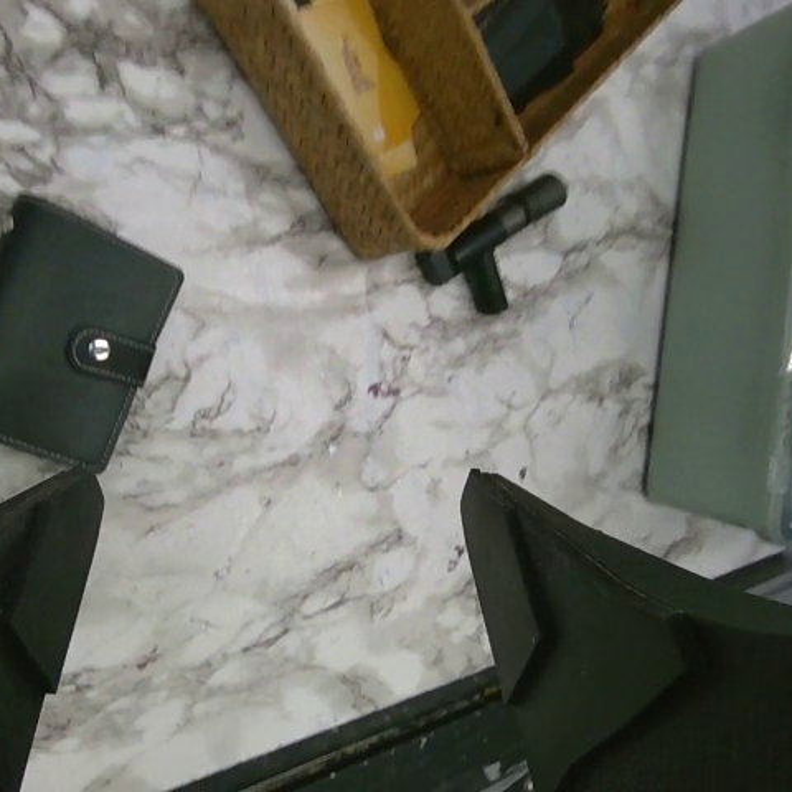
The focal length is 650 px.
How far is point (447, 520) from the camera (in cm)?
44.4
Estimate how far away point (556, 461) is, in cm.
50.0
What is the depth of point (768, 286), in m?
0.481
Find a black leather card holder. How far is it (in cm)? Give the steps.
Position in the image: (48, 363)
Opposite edges: (14, 446), (104, 232)
Size in the image = √((104 - 14)² + (446 - 232)²) = 232 px
Physical size ≈ 10.2 cm
Distance from the camera = focal length × physical size / size in the image = 650 × 10.2 / 232 = 28.6 cm
